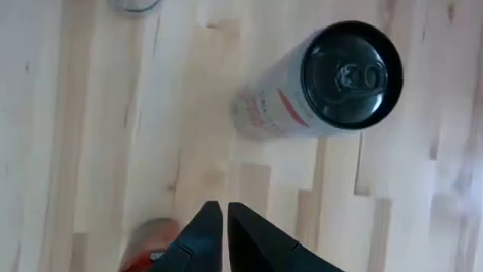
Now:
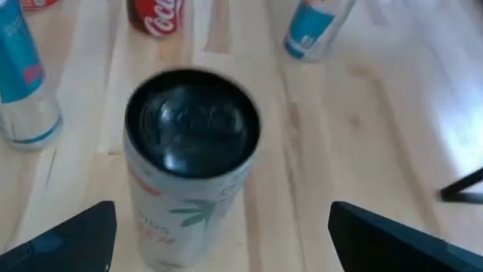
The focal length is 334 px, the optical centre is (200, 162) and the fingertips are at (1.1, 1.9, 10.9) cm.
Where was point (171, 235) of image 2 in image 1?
[279, 130]
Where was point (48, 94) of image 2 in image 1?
out of view
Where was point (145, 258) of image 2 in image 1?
[238, 128]
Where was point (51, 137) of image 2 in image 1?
[155, 7]
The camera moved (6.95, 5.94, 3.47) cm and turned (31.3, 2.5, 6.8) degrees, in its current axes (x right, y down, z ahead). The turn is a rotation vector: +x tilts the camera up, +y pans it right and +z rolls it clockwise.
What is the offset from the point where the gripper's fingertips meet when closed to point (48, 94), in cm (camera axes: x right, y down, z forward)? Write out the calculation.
Same point in image 1: out of view, so can't triangulate
Depth: about 26.0 cm
Right of the camera: about -12.0 cm
Down from the camera: about -5.3 cm
Offset = (right, down, depth) - fingertips = (-12.0, -5.3, 26.0) - (1.1, 1.9, 10.9) = (-13.1, -7.2, 15.1) cm
Between the fingers? no
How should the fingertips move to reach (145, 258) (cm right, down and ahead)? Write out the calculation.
Same point in image 1: (238, 128)
Lens distortion: small
With the camera's turn undone = (238, 128) rotated by (-31.3, -2.5, -6.8) degrees = (233, 316)
Shift in x = 233 - 145 = 88 px
Pixels from centre = 233 - 200 = 33 px
Depth = (focal length * move right - pixels from centre * move ahead) / shift = (334 * 6.95 - 33 * 3.47) / 88 = (2321.3 - 114.51) / 88 = 2206.79 / 88 = 25.1 cm
Right of the camera = (x - centre x) * depth / focal length = (145 - 200) * 25.1 / 334 = -4.1 cm
Down from the camera = (y - centre y) * depth / focal length = (258 - 162) * 25.1 / 334 = 7.2 cm
Offset = (right, down, depth) - fingertips = (-4.1, 7.2, 25.1) - (1.1, 1.9, 10.9) = (-5.2, 5.3, 14.2) cm
Between the fingers? no
